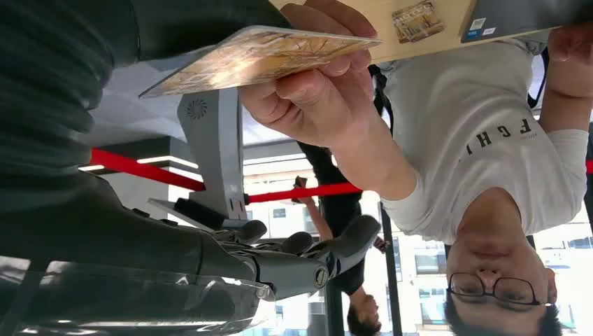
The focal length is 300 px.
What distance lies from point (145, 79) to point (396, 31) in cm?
211.8

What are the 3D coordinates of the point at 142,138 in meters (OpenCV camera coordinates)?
(-1.776, -0.381, 3.472)

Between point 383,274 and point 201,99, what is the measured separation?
289.5 cm

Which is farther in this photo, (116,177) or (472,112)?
(116,177)

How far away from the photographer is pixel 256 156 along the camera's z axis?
4085 mm

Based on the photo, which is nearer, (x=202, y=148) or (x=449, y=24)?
(x=449, y=24)

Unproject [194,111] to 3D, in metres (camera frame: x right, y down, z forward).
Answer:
(-0.454, -0.271, 1.354)

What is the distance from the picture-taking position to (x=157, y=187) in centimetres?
328.0

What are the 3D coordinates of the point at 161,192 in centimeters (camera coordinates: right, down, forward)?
(-145.1, 22.0, 325.8)

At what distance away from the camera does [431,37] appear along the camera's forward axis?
0.50 metres

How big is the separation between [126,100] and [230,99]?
1.50 m

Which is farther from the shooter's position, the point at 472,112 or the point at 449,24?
the point at 472,112

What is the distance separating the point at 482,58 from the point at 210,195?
40.31 inches

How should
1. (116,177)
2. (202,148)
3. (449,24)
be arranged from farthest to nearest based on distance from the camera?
(116,177) > (202,148) > (449,24)

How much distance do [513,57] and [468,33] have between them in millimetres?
255

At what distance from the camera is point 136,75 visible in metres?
2.08

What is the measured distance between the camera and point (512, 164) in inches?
22.81

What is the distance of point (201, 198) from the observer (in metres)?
1.25

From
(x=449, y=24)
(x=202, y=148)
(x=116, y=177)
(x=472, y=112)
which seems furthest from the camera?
(x=116, y=177)

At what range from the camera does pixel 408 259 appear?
3.37 metres

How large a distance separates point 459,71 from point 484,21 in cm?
21.1

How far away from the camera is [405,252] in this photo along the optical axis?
3.40 metres

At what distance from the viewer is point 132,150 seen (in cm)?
350.7
